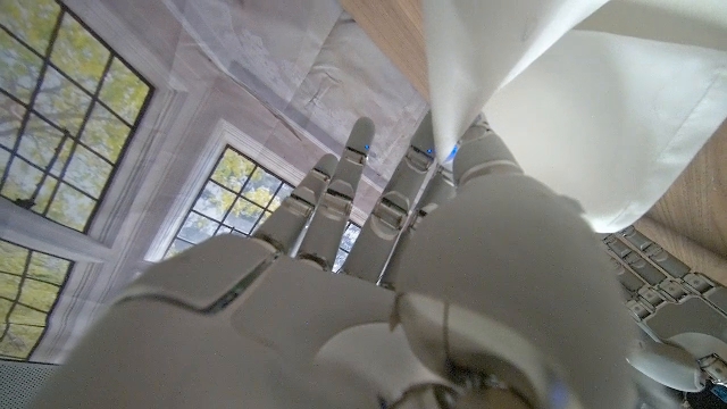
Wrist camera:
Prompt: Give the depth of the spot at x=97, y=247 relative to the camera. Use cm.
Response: Estimated at 46.2 centimetres.

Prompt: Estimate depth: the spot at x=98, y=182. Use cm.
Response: That's 41.7 centimetres.

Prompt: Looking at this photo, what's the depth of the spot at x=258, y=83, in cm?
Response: It's roughly 42.6 centimetres from the lens.

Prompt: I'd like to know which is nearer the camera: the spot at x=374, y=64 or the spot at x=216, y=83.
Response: Closer: the spot at x=216, y=83

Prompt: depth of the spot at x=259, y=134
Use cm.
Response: Roughly 45.8 centimetres from the viewpoint.

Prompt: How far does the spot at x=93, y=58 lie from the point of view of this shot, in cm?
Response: 35.3 centimetres, roughly.

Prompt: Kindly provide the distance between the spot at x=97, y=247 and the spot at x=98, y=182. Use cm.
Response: 12.4 centimetres or so.

